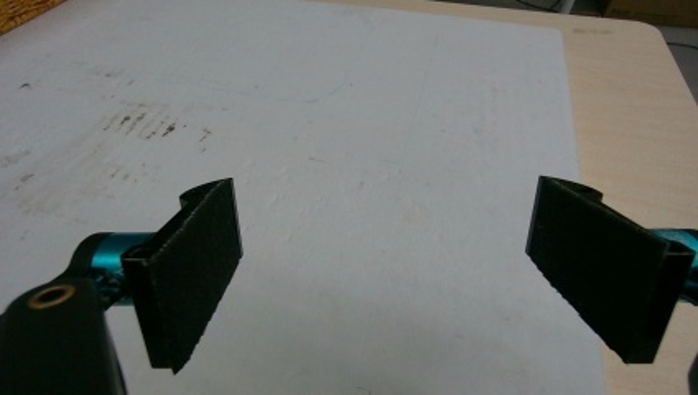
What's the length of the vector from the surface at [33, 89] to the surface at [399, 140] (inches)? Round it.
About 14 in apart.

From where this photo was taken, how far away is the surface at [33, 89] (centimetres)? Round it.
Looks like 34 cm.

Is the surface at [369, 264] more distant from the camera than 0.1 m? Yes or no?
yes

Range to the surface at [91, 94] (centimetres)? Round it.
About 33 cm from the camera.

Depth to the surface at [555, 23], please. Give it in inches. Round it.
Somewhere near 17 in.

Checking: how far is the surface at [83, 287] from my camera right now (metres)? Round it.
Its depth is about 0.06 m.

